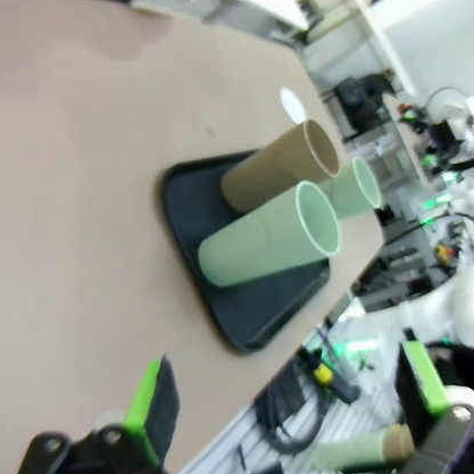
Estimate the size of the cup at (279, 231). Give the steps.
Real size ≈ 17.4 cm
Endpoints: (198, 258), (335, 213)
Size in pixels = √((335 − 198)² + (258 − 213)²) = 144 px
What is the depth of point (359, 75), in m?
3.766
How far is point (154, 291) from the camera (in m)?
0.436
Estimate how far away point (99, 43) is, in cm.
50.4
